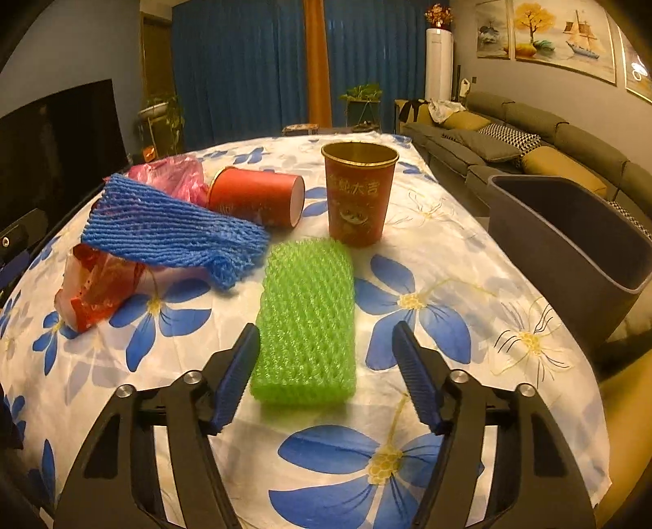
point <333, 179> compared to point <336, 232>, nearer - point <333, 179>
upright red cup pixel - <358, 195>
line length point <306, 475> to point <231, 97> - 344.7cm
